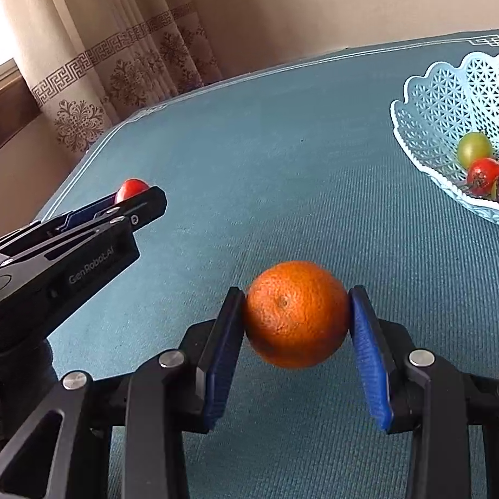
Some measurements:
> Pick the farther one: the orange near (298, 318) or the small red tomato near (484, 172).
The small red tomato
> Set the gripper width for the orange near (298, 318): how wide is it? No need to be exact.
About 35 millimeters
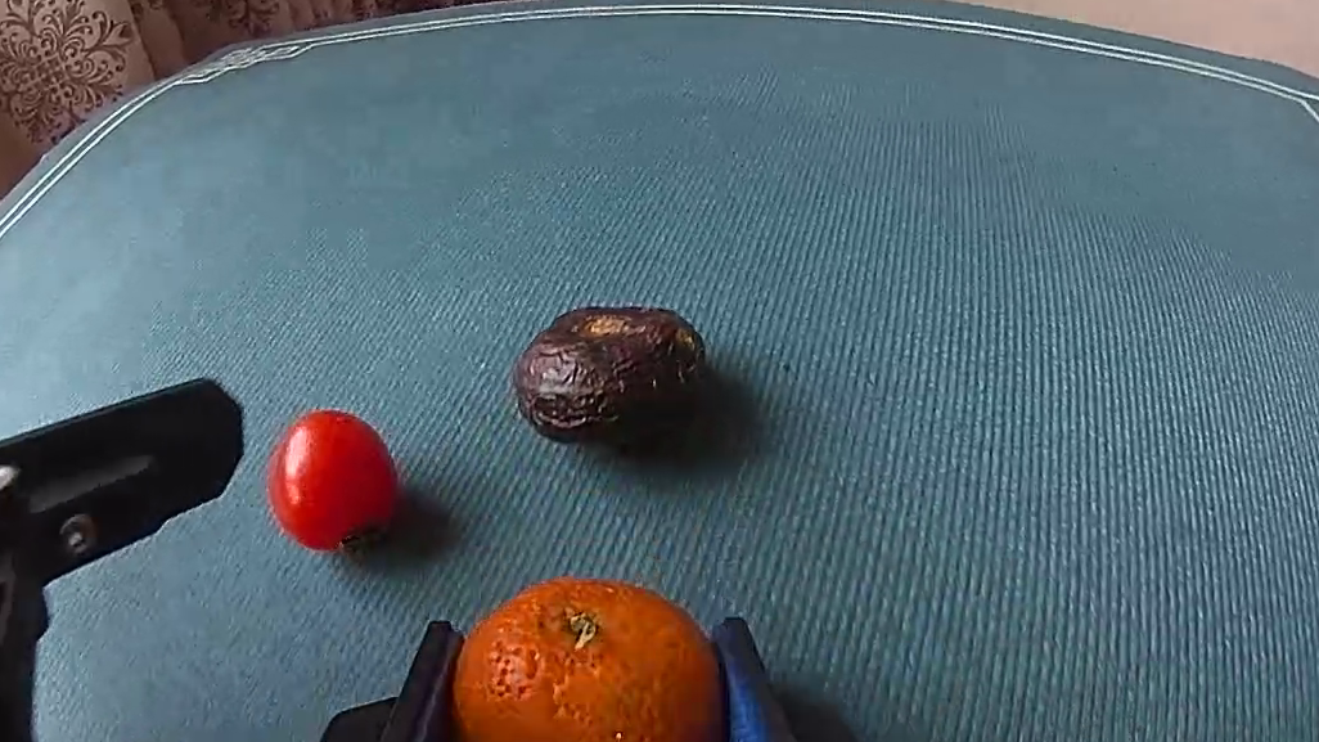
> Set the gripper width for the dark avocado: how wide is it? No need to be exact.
About 37 millimeters
